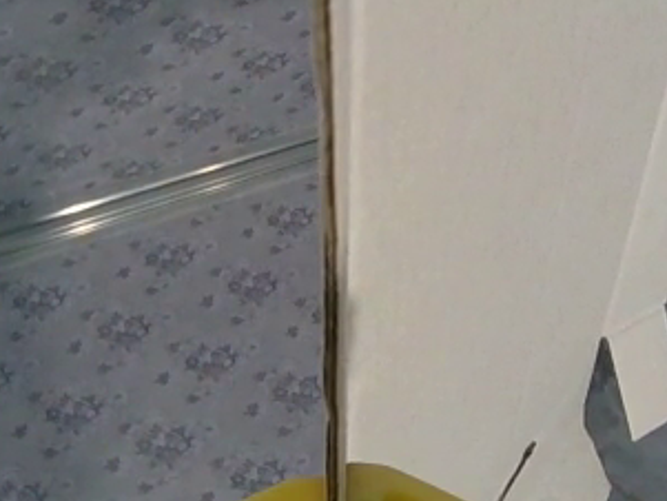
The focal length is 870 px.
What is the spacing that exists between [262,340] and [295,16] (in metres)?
0.30

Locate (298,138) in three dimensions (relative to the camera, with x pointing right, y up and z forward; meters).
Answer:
(-0.038, 0.121, 0.932)

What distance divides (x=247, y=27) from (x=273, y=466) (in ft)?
1.27

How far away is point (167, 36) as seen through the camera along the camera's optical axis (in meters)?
0.71

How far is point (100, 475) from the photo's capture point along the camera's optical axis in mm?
757

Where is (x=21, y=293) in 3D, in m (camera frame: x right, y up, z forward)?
(-0.298, -0.041, 0.825)

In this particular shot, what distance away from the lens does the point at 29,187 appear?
80.5 centimetres

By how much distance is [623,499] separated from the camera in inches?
25.85

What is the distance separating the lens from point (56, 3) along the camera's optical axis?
0.63 metres

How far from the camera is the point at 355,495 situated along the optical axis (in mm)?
86

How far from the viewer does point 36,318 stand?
2.675ft

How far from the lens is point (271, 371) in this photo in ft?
2.69

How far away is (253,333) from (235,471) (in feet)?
0.43

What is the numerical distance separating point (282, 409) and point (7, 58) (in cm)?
38.7

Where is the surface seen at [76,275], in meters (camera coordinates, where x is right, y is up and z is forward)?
(-0.250, -0.024, 0.841)

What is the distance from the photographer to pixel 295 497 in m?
0.09
